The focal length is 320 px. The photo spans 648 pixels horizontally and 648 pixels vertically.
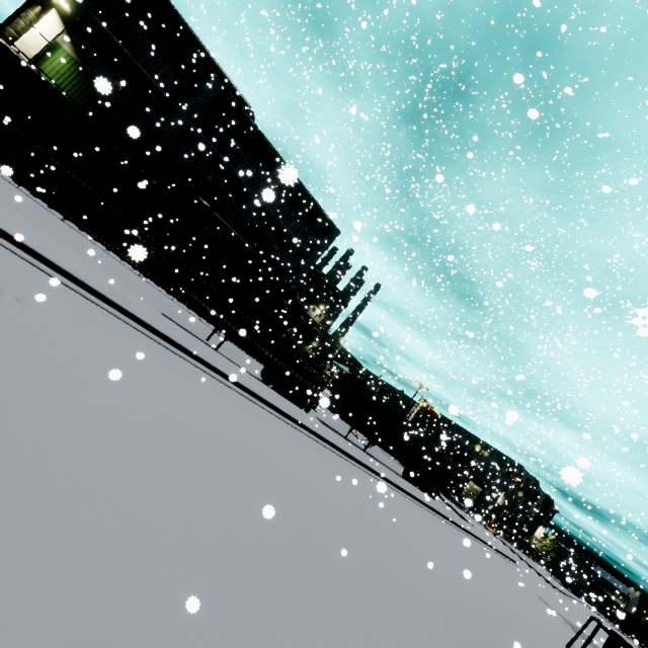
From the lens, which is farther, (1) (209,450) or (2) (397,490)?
(2) (397,490)

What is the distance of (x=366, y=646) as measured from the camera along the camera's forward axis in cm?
445

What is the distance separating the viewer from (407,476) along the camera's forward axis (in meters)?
29.0

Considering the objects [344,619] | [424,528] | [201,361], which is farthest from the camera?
[424,528]

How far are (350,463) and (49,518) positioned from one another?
47.1 ft

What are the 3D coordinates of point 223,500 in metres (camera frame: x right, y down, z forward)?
(-1.57, 2.75, 5.05)

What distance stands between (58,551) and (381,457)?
30.5 m

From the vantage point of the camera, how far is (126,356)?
729 centimetres

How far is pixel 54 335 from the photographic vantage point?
577 cm

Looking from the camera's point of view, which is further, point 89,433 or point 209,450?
point 209,450

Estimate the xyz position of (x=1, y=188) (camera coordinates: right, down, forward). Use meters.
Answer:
(-13.23, -5.55, 13.30)

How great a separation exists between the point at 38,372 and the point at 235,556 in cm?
369

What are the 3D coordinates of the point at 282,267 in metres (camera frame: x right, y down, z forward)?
(-4.13, -5.65, 32.59)

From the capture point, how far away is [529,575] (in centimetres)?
3170

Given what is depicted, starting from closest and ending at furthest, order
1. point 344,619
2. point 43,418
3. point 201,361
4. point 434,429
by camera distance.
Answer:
point 43,418 < point 344,619 < point 201,361 < point 434,429

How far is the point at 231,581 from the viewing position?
370cm

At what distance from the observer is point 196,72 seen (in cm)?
2492

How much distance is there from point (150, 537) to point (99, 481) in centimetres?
85

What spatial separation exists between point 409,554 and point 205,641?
8.63 metres

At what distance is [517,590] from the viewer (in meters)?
18.4

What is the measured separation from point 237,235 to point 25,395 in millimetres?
25923

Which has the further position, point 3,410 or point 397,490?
point 397,490

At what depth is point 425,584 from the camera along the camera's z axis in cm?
833
